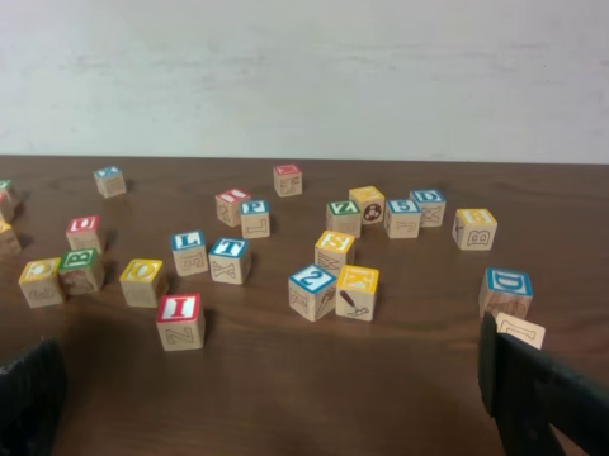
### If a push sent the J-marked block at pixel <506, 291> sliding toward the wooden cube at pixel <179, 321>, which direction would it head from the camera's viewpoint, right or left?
Left

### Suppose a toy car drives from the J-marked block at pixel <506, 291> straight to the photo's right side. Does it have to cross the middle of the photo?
No

